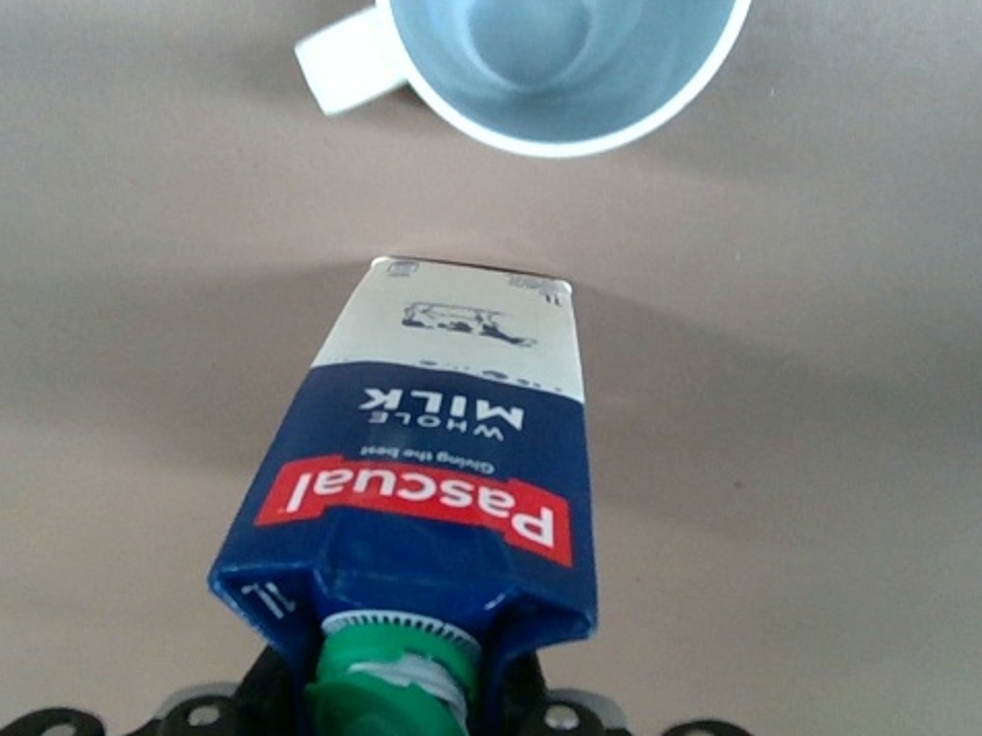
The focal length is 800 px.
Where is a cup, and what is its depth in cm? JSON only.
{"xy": [558, 11], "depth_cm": 25.8}
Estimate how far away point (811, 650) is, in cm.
37.6
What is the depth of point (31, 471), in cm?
34.0
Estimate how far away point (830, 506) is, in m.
0.34
